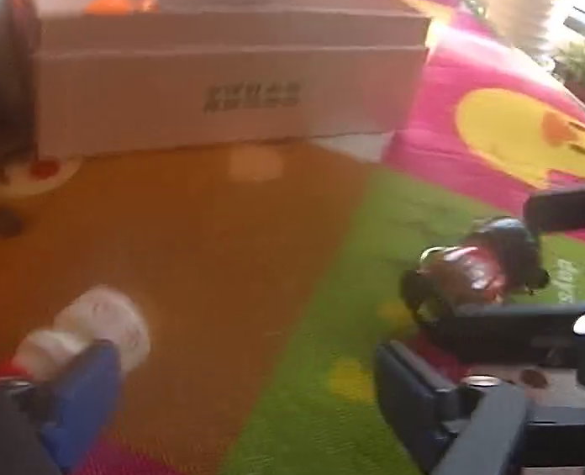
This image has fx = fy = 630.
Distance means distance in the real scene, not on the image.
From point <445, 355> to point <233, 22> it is 16.3 centimetres.
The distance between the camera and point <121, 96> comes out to 25.4 centimetres.
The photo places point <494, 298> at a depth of 21.3 centimetres.
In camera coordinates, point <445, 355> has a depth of 21.3 centimetres.
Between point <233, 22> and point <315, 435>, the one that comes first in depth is point <315, 435>.
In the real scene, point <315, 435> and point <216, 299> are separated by 6.1 centimetres, point to point.
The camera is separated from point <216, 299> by 21.6 centimetres.
